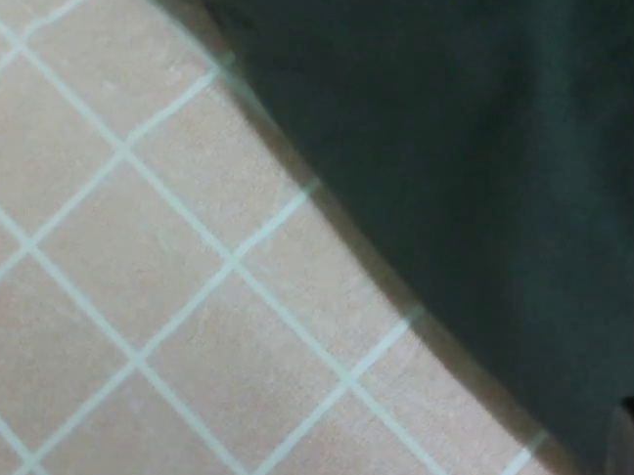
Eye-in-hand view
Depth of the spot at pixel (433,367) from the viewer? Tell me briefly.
Depth: 25.1 cm.
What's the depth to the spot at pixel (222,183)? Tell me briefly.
That's 26.9 cm.
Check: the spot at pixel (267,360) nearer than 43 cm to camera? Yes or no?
yes
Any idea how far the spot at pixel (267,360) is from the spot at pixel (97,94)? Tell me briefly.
approx 9.9 cm
